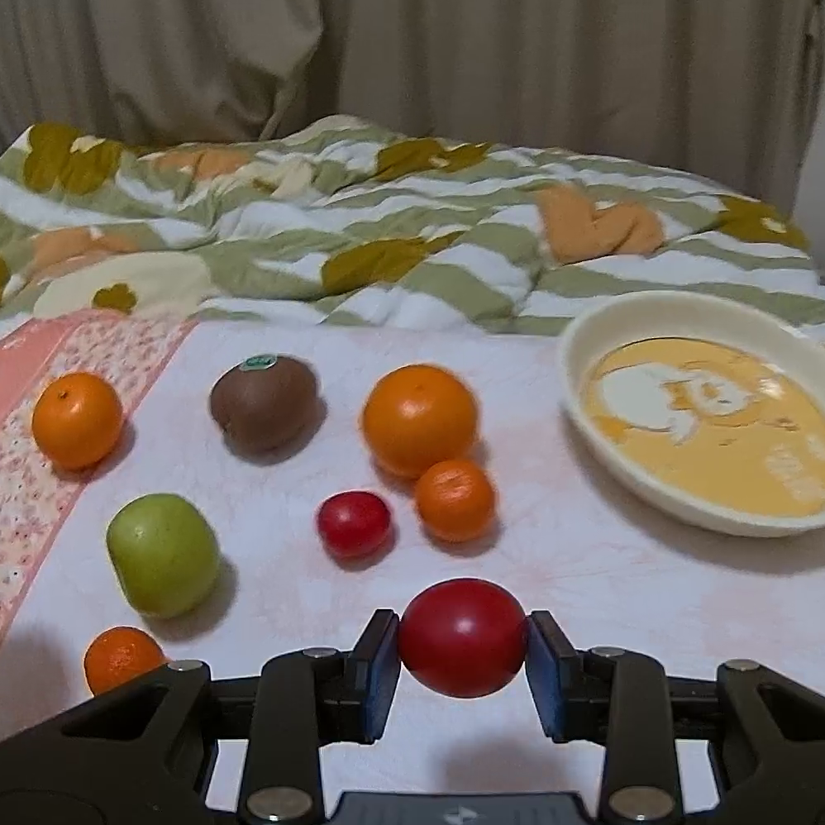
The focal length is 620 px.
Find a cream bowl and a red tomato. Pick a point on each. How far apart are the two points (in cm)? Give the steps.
Cream bowl: pixel (645, 315), depth ≈ 38.3 cm
Red tomato: pixel (465, 628), depth ≈ 12.8 cm
Gap across the image ≈ 18.4 cm
Depth gap = 38.3 - 12.8 = 25.5 cm
Straight-line distance = sqrt(gap across the image^2 + depth gap^2) = sqrt(18.4^2 + 25.5^2) = 31.4 cm
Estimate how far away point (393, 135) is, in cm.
120.4
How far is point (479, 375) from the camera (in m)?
0.37
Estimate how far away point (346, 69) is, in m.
1.19
